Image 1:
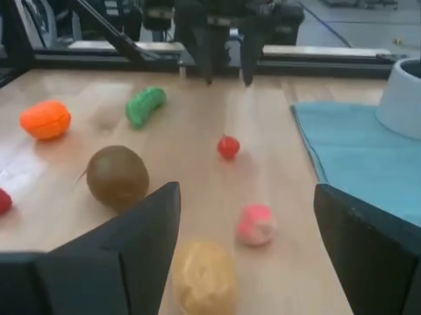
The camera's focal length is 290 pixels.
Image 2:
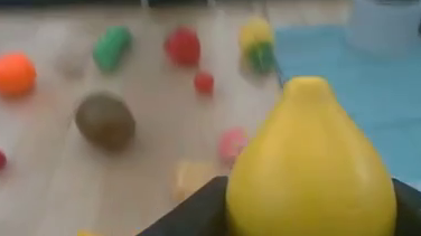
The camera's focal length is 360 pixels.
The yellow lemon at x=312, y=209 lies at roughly 0.077 metres from the camera.
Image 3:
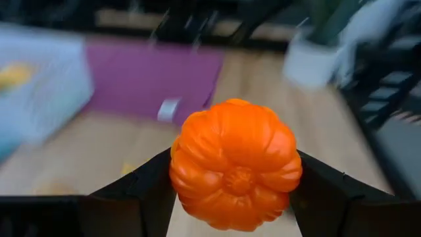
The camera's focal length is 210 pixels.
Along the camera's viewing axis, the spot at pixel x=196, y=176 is 0.077 metres out.
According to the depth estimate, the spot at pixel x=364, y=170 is 0.276 metres from the camera.
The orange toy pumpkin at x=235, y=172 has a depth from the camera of 0.079 metres.
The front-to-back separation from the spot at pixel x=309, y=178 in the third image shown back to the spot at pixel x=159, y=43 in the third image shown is 0.440 metres.
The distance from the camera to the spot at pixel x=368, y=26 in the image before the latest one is 0.465 metres.
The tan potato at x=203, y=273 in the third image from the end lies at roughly 0.177 metres from the camera.
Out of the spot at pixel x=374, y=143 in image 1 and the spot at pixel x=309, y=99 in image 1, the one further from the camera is the spot at pixel x=309, y=99 in image 1.
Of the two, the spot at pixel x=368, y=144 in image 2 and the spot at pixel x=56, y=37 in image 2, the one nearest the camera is the spot at pixel x=368, y=144 in image 2.
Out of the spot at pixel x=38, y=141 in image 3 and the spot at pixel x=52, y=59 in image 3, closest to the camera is the spot at pixel x=38, y=141 in image 3.
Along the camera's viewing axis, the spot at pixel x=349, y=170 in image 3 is 0.274 metres out.
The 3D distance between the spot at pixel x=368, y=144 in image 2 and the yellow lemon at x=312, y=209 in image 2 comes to 0.023 metres.
